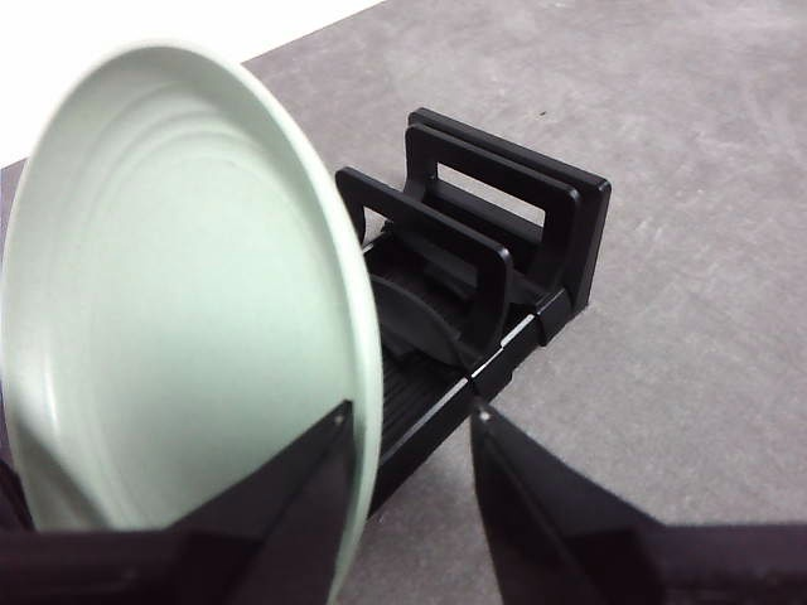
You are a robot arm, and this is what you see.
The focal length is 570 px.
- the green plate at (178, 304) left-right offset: 8.0 cm left
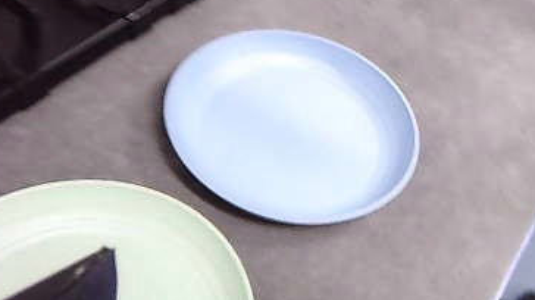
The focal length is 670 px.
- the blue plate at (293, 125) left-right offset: 4.1 cm left
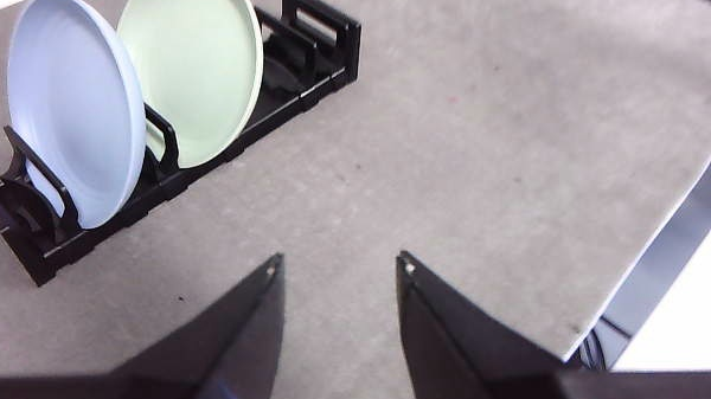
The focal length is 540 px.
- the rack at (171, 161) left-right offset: 16.1 cm left
